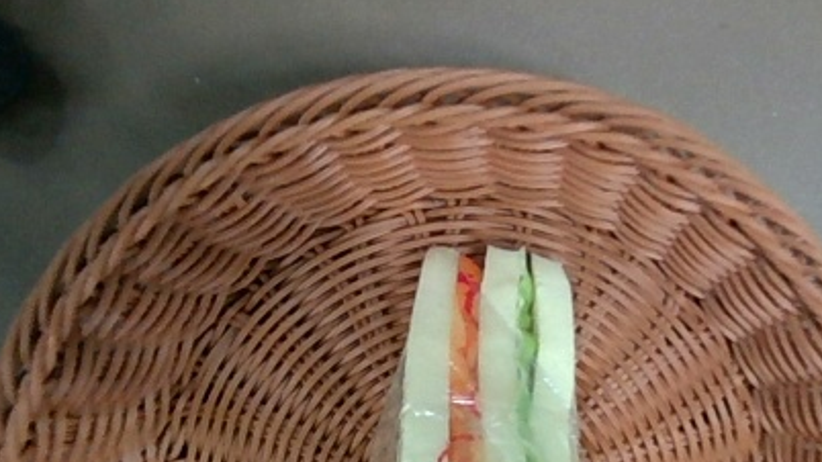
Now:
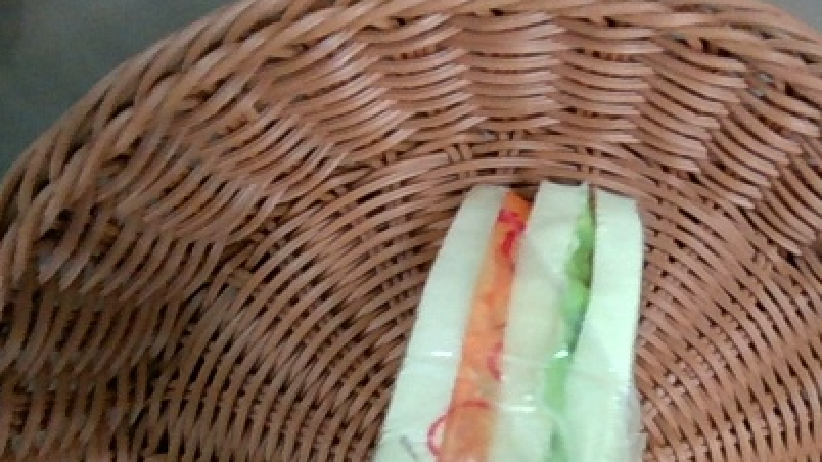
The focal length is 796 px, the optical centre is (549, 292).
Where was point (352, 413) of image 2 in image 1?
[332, 427]
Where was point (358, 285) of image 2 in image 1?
[336, 324]
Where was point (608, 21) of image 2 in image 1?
[520, 128]
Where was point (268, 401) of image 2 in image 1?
[265, 418]
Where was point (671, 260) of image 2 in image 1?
[592, 304]
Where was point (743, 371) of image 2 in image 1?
[652, 395]
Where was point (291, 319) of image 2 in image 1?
[282, 352]
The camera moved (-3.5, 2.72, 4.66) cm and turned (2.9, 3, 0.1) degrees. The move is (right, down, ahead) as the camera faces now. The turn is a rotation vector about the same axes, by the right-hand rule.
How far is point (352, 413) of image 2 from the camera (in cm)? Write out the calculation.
Same point in image 1: (332, 427)
Lens distortion: small
Without the rotation = (332, 427) rotated by (-2.9, -3, -0.1) degrees = (284, 472)
Parallax in x = 284 - 352 = -68 px
Pixels from centre = 284 - 549 = -265 px
Depth = (focal length · move right - pixels from centre · move ahead) / parallax = (796 · (-3.5) - (-265) · 4.66) / (-68) = (-2786 - (-1234.9)) / (-68) = -1551.1 / (-68) = 22.8 cm
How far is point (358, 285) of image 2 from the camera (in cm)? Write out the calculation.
Same point in image 1: (336, 324)
Lens distortion: small
Without the rotation = (336, 324) rotated by (-2.9, -3, -0.1) degrees = (290, 366)
Parallax in y = 366 - 285 = 81 px
Pixels from centre = 366 - 292 = 74 px
Depth = (focal length · move down - pixels from centre · move ahead) / parallax = (796 · 2.72 - 74 · 4.66) / 81 = (2165.12 - 344.84) / 81 = 1820.28 / 81 = 22.5 cm
